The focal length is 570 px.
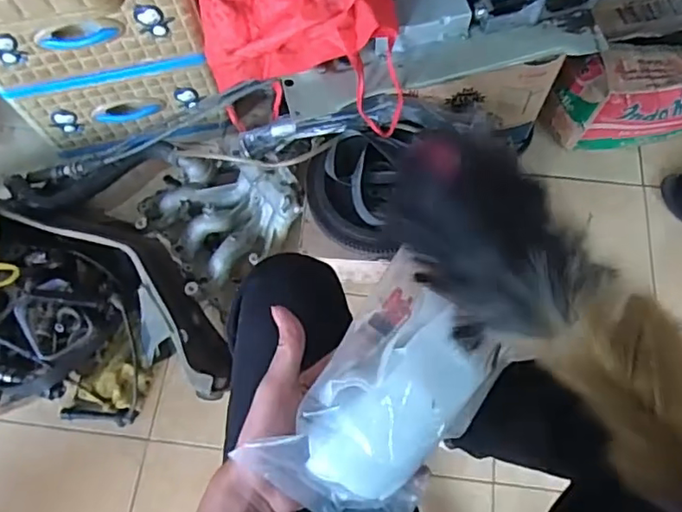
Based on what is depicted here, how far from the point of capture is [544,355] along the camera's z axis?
371mm

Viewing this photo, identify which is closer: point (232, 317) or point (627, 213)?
point (232, 317)

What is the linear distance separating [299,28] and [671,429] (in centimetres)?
73.2

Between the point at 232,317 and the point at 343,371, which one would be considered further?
the point at 232,317

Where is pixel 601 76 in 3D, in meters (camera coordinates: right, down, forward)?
(0.468, -0.323, 0.994)

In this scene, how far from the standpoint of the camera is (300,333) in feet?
1.344

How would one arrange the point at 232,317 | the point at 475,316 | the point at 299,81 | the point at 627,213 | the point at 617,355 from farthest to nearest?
1. the point at 627,213
2. the point at 299,81
3. the point at 232,317
4. the point at 475,316
5. the point at 617,355

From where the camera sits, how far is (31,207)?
42.16 inches

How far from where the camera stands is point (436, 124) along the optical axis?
1.005 meters

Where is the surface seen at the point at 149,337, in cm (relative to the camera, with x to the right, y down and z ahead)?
(-32.4, 13.7, 100.5)

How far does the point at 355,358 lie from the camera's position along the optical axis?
0.402 meters

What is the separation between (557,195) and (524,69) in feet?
1.023

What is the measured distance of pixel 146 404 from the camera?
104.1 centimetres

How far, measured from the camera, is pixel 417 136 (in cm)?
100.0

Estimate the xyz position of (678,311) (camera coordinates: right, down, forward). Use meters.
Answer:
(0.628, 0.102, 1.053)

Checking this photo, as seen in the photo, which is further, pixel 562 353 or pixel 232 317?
pixel 232 317

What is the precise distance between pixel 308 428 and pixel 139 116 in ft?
3.064

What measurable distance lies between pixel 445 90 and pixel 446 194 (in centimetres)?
66.5

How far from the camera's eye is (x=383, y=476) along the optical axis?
380 mm

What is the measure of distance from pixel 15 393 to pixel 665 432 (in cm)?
97.7

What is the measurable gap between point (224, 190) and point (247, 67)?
249mm

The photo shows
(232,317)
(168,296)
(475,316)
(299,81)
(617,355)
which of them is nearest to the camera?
(617,355)

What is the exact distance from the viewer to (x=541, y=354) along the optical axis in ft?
1.220
